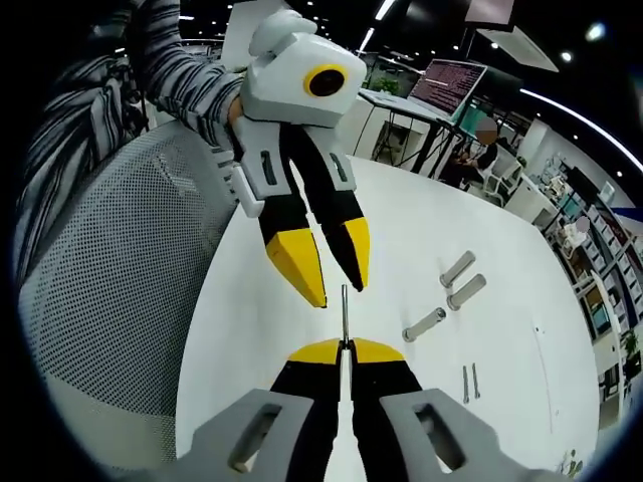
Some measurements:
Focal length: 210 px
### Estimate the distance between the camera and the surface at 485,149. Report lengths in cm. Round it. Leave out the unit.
158

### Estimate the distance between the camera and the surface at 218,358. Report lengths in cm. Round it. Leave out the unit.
16

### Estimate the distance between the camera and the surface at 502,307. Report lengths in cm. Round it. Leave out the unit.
28

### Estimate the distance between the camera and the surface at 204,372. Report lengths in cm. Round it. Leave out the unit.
14

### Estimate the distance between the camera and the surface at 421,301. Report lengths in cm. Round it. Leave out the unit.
26

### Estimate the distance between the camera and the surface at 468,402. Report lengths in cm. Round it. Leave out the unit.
17

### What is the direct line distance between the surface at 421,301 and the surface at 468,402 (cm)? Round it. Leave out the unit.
16

